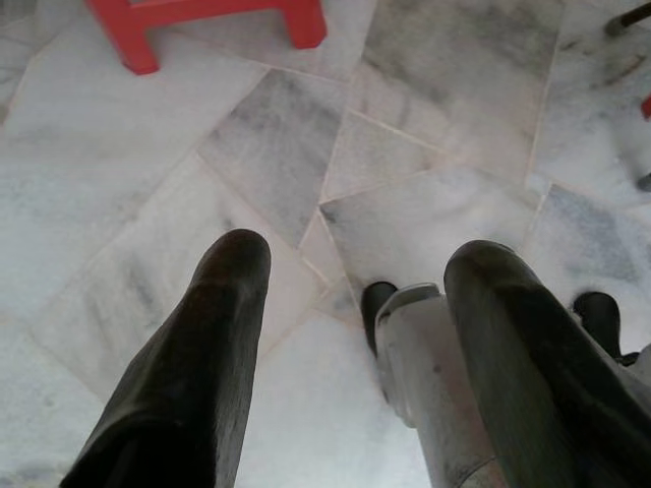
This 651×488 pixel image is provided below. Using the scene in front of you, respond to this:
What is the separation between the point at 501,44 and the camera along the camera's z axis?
69.8cm

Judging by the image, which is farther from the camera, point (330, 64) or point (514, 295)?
point (330, 64)

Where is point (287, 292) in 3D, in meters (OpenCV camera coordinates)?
(-0.063, 0.076, 0.652)

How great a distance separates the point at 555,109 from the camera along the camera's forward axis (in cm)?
68.4

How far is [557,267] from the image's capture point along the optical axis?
655 mm

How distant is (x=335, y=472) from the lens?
624 mm

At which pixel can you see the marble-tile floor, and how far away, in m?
[121,184], 0.675 m

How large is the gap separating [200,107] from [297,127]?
0.165 meters

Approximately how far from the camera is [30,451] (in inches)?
25.16

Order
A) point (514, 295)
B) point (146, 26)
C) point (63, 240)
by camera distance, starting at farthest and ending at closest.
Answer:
point (63, 240) > point (146, 26) > point (514, 295)

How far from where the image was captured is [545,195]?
2.191ft

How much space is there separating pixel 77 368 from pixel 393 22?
2.509 ft

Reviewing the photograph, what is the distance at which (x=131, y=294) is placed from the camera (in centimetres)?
65.8

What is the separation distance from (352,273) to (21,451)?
0.578 meters

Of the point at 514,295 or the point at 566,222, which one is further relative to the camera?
the point at 566,222

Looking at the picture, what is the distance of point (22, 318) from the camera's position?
65.7 cm

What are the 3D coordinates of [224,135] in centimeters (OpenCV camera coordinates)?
(-16.9, -17.8, 68.0)

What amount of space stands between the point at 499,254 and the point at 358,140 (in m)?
0.609
